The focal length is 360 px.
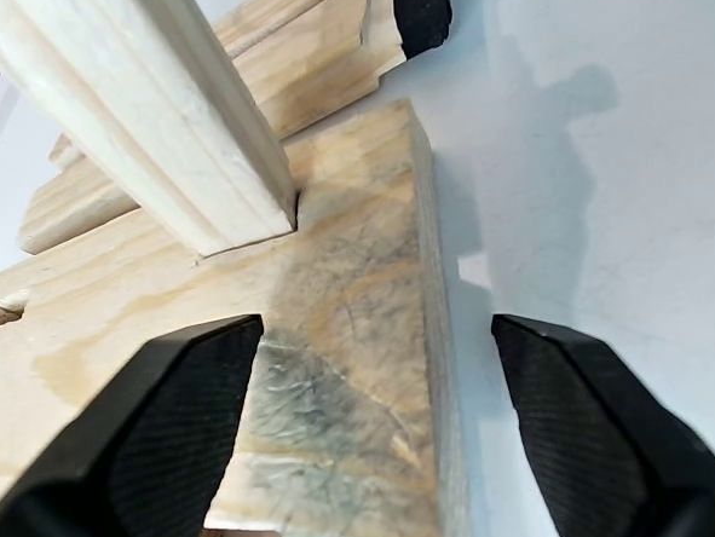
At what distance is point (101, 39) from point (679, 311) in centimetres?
15.2

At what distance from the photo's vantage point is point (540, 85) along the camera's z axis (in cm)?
14.1

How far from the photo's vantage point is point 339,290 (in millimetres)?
98

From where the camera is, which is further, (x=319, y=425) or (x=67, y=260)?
(x=67, y=260)

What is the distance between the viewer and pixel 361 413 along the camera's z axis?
81 millimetres

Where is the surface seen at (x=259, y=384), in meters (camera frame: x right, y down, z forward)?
(-0.027, 0.031, 0.098)

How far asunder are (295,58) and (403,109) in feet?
0.29

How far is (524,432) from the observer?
80mm

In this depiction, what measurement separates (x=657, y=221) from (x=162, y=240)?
0.16 metres

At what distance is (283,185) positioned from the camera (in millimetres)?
128

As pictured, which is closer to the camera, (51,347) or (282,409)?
(282,409)

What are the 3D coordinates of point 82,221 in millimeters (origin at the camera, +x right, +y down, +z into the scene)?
(-144, -24, 202)

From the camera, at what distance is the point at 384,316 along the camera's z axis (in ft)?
0.29

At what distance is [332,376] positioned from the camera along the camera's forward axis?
0.291ft

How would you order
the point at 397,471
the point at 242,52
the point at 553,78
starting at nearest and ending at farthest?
the point at 397,471 < the point at 553,78 < the point at 242,52

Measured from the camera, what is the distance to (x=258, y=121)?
0.398 feet

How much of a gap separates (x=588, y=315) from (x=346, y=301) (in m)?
0.07

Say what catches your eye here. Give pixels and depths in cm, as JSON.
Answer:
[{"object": "board", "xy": [341, 385], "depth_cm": 8.6}]
